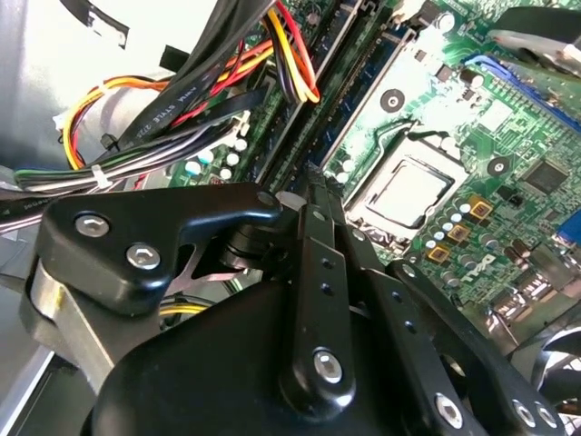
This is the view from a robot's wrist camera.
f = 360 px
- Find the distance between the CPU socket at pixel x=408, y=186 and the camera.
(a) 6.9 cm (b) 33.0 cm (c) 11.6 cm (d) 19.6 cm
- d
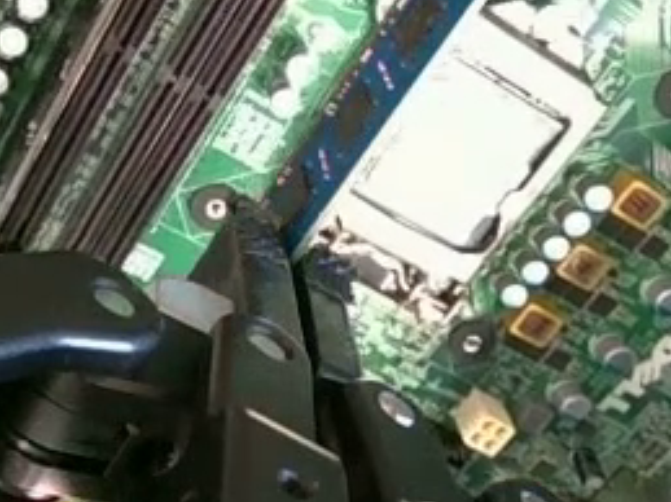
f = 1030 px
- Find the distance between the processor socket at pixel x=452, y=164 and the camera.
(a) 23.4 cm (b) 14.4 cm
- a
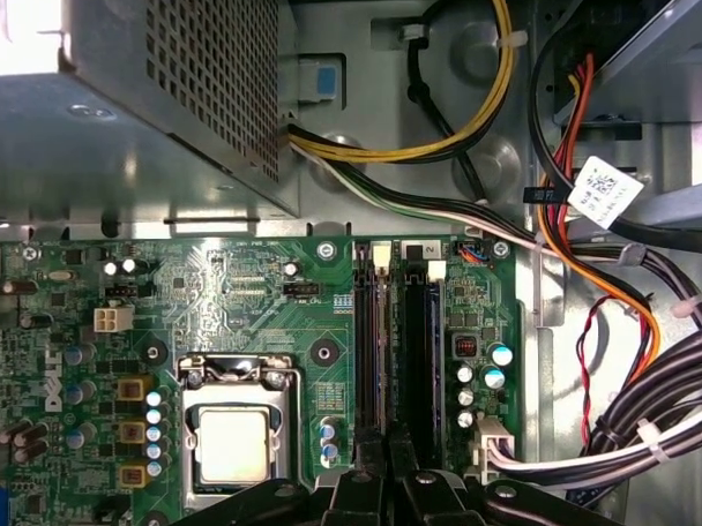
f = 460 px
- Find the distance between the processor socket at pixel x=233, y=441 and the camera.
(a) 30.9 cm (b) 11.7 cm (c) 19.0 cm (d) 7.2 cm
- c
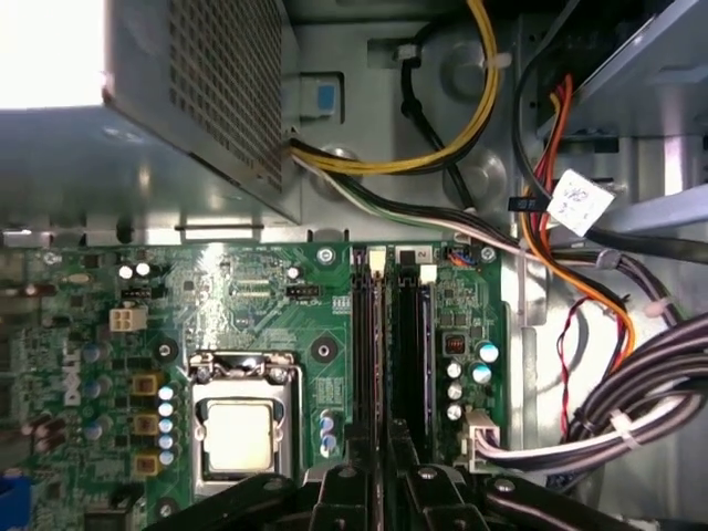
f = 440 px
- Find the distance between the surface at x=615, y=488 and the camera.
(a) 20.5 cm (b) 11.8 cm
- a
